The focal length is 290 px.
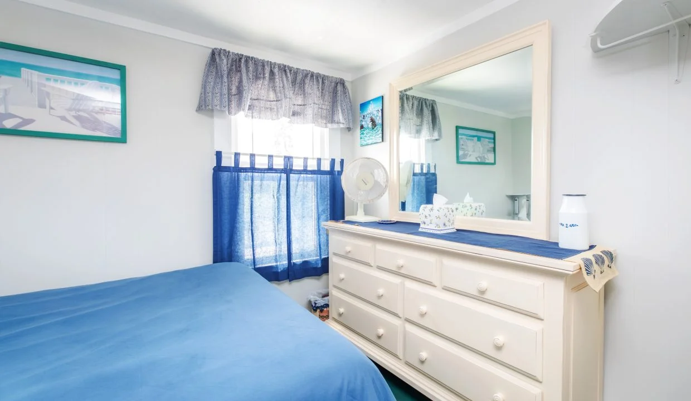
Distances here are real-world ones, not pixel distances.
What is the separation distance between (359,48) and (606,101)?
71.3 inches

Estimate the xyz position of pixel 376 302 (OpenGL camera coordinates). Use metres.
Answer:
(0.22, -0.72, -2.07)

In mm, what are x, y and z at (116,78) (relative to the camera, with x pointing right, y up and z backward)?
(-1576, 841, -2027)

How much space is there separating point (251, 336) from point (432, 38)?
2396 mm

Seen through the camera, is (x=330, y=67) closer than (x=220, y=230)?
No

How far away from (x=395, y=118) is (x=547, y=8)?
122cm

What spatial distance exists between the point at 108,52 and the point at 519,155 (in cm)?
279

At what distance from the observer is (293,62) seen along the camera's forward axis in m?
2.74

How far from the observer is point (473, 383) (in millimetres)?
1491

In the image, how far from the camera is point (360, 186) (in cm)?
255

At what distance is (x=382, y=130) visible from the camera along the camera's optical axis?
2.79 meters

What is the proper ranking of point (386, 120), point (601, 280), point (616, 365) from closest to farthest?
point (601, 280) → point (616, 365) → point (386, 120)

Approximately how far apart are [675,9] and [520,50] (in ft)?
2.24

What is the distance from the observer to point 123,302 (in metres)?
1.48

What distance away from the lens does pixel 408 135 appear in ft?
8.20

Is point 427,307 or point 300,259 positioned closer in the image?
point 427,307

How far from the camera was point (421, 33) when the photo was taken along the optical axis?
234 centimetres

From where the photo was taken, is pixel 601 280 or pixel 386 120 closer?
pixel 601 280

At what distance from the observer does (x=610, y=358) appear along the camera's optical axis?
1489mm

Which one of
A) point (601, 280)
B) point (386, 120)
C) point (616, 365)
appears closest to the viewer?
point (601, 280)

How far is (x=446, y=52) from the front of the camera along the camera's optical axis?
222 cm

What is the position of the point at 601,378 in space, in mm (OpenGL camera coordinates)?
(1294, -900, -1490)

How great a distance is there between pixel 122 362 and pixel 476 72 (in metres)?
2.38
